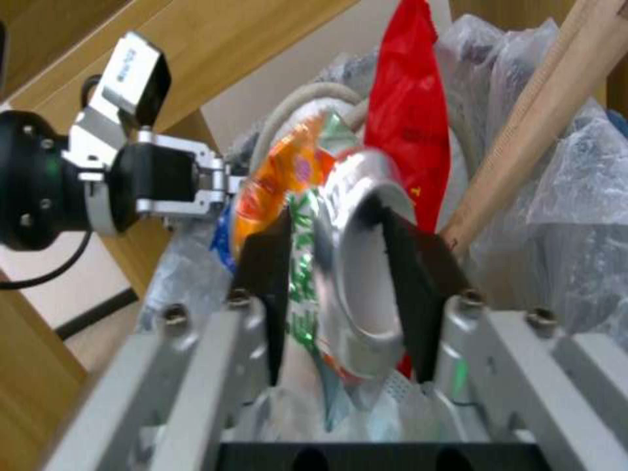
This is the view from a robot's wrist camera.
How far is point column 208, row 52 from me, looking through this camera in centimetres? Return JSON.
=> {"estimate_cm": 31.1}
Can you tell how far point column 191, row 70 is from the camera in centimetres? Return JSON.
=> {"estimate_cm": 31.8}
Checking: how far is point column 90, row 45 from my camera right now in centimetres? Return JSON.
=> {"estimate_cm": 31.0}
How far is point column 173, row 36 from where the picture was taken in centimetres? Return JSON.
=> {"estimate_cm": 30.7}
In terms of distance from the camera, does point column 145, row 275 exceed point column 59, row 72? Return JSON.
=> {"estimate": true}
Quick one: depth of point column 25, row 46 in centimetres? Return JSON.
=> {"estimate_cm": 57.6}
